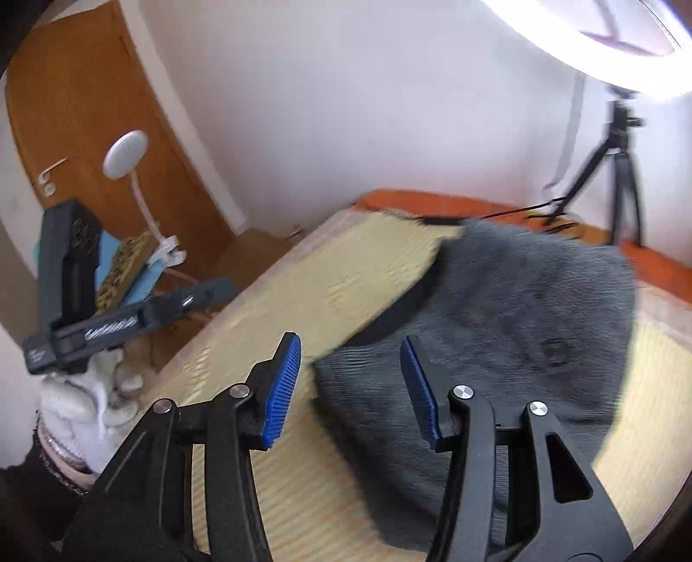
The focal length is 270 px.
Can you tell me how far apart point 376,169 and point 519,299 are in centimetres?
40.0

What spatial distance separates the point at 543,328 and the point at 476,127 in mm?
277

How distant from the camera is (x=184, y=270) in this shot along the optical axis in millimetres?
1290

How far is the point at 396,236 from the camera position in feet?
1.187

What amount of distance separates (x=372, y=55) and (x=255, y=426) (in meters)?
0.446

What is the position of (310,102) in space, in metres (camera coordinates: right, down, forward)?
(-0.076, -0.356, 0.467)

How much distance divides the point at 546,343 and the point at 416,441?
11.0 centimetres

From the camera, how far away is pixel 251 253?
1326 millimetres

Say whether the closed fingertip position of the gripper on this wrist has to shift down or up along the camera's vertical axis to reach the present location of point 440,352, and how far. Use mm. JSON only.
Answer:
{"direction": "down", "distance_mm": 23}

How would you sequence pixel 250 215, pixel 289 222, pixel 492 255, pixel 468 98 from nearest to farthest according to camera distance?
pixel 492 255 < pixel 468 98 < pixel 289 222 < pixel 250 215

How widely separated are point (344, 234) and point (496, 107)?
0.297 m

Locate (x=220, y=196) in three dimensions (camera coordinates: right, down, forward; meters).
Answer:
(-0.747, -0.458, 1.404)

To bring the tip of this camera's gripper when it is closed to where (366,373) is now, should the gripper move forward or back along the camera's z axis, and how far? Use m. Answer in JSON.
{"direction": "forward", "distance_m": 0.054}

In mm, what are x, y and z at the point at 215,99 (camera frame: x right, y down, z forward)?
(-477, -636, 727)

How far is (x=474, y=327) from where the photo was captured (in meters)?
0.188

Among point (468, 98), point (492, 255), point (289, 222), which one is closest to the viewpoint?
point (492, 255)

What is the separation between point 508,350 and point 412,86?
0.355m

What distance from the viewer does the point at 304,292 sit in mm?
345

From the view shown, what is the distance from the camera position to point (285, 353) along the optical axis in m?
0.096

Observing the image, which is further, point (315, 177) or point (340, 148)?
point (315, 177)

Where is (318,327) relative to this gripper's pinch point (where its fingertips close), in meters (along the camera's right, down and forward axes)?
(-0.033, 0.021, 0.159)

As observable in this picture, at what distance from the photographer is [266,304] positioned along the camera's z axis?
1.168 ft

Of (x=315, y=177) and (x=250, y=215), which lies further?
(x=250, y=215)

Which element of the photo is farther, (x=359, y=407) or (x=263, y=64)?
(x=263, y=64)

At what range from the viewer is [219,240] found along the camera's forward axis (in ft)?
4.758

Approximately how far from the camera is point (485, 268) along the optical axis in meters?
0.183

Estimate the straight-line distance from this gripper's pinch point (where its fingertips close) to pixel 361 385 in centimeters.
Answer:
6.3
